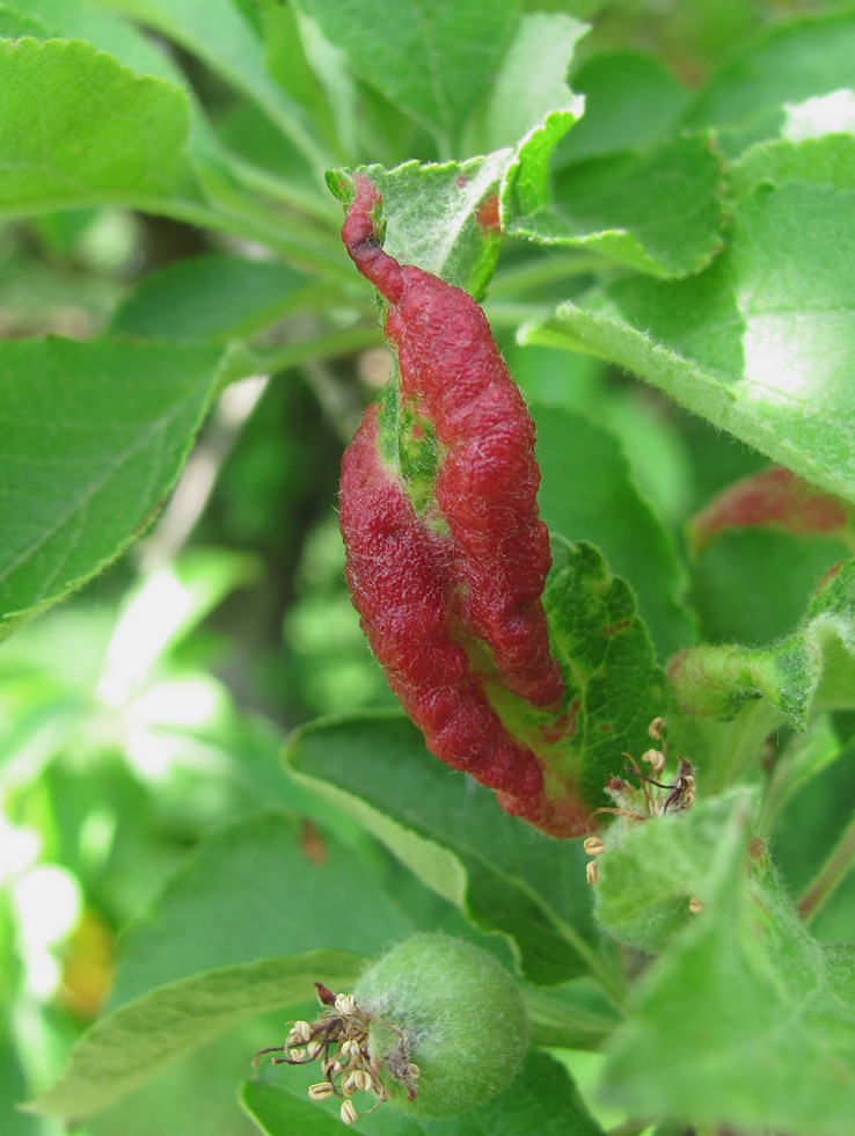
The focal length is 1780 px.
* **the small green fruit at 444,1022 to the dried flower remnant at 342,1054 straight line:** 0.01 m
